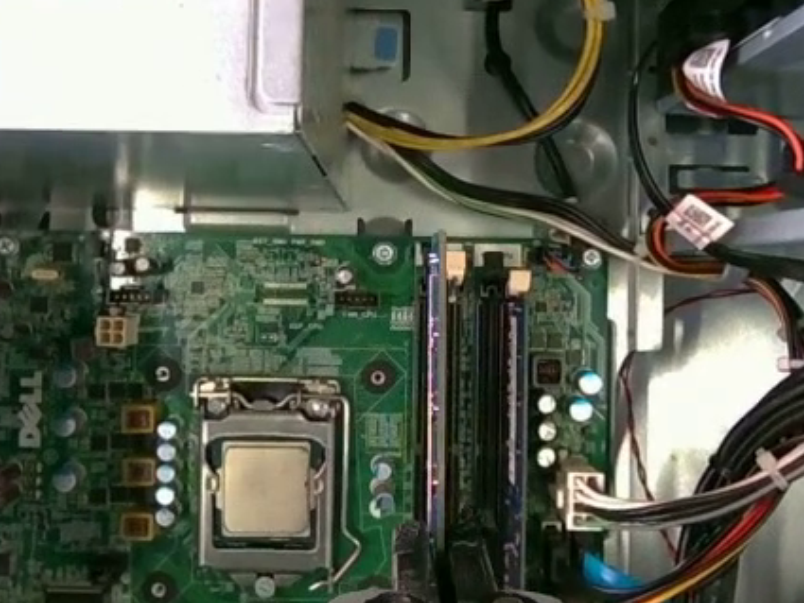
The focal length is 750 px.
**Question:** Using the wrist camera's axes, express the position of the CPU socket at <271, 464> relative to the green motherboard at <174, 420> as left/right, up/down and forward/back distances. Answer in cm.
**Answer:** right: 3.4 cm; down: 1.4 cm; back: 0.4 cm

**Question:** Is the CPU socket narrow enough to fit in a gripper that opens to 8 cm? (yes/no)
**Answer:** yes

